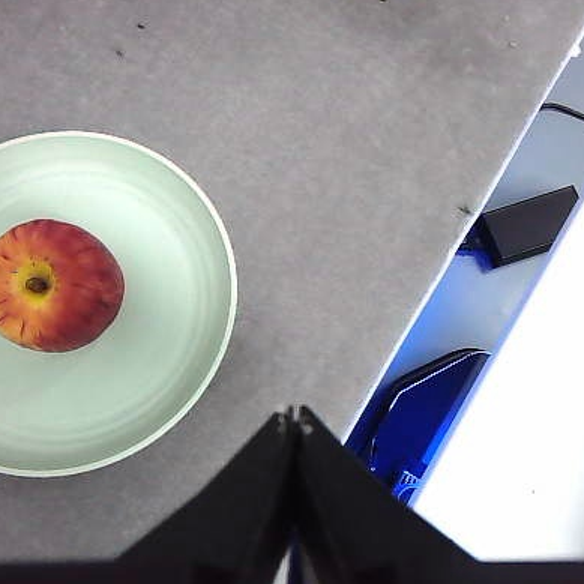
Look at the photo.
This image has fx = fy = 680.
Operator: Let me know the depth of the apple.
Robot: 35.4 centimeters.
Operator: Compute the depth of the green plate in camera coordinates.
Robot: 39.0 centimeters.
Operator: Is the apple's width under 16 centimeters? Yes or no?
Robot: Yes.
